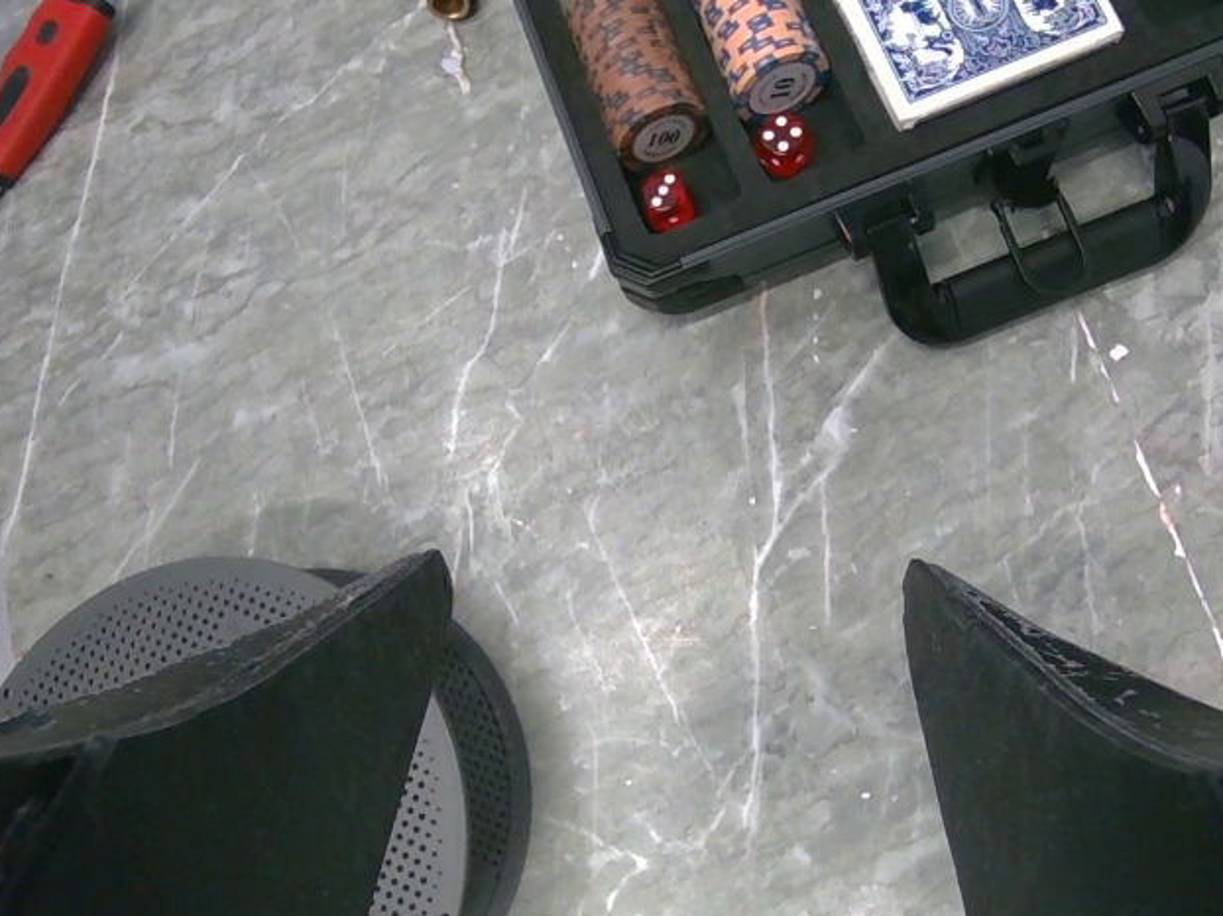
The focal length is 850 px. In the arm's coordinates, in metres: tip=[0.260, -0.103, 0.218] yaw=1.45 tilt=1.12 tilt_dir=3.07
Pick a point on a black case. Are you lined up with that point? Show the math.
Black case: pixel (1204, 48)
Spot straight below the gripper: (745, 632)
Gap right in the picture ≈ 0.177 m
Gap up in the picture ≈ 0.214 m
Picture right, in the arm's axes = (cos(yaw), sin(yaw)) = (cos(1.45), sin(1.45)) = (0.121, 0.993)
Picture up, in the arm's axes = (-sin(yaw), cos(yaw)) = (-0.993, 0.121)
Move = gap right · picture right + gap up · picture up = 0.177 · (0.121, 0.993) + 0.214 · (-0.993, 0.121) = (-0.191, 0.202) m
Target = tip + move = (0.260, -0.103) + (-0.191, 0.202) = (0.069, 0.099) m
Length of the move = √((-0.191)² + 0.202²) = 0.278 m
Lined up (within 0.02 m)? 0.278 ≥ 0.02, so no
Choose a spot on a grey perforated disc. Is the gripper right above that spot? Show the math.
Grey perforated disc: pixel (185, 608)
Spot straight below the gripper: (745, 632)
Gap right in the picture ≈ -0.202 m
Gap up in the picture ≈ 0.005 m
Picture right, in the arm's axes = (cos(yaw), sin(yaw)) = (cos(1.45), sin(1.45)) = (0.121, 0.993)
Picture up, in the arm's axes = (-sin(yaw), cos(yaw)) = (-0.993, 0.121)
Move = gap right · picture right + gap up · picture up = -0.202 · (0.121, 0.993) + 0.005 · (-0.993, 0.121) = (-0.029, -0.200) m
Target = tip + move = (0.260, -0.103) + (-0.029, -0.200) = (0.231, -0.303) m
Length of the move = √((-0.029)² + (-0.200)²) = 0.202 m
Lined up (within 0.02 m)? 0.202 ≥ 0.02, so no
